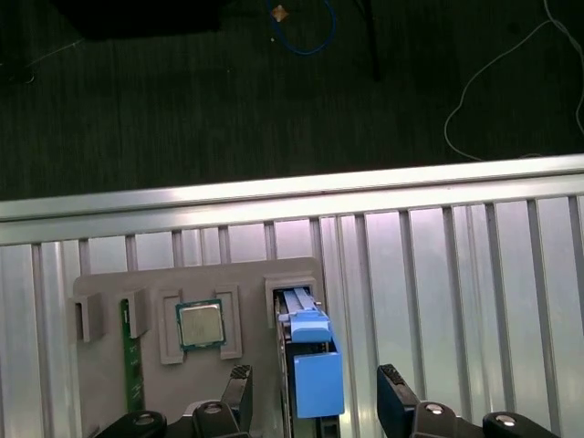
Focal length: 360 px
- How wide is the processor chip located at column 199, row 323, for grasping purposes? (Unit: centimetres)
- 3.4 centimetres
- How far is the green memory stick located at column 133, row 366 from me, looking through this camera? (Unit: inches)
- 11.0 inches
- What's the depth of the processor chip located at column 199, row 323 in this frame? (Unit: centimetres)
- 28.5 centimetres
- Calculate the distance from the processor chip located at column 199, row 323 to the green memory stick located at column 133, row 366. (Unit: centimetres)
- 6.0 centimetres
